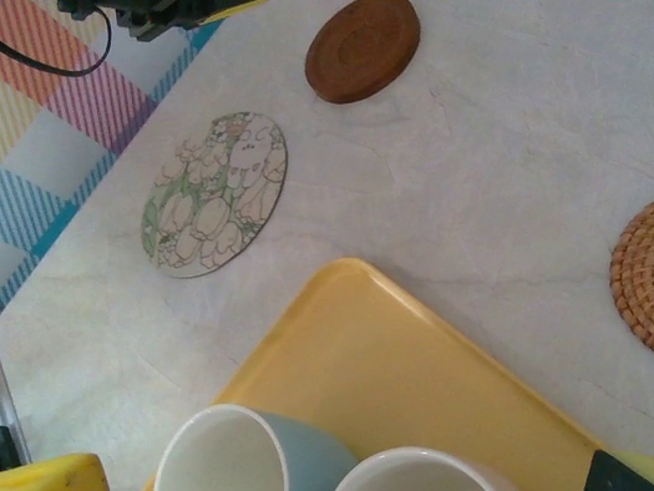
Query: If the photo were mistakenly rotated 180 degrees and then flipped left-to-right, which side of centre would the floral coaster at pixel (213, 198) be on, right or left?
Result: left
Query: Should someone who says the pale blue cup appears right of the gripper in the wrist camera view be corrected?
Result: yes
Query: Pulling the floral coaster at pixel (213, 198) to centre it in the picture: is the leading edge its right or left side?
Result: right
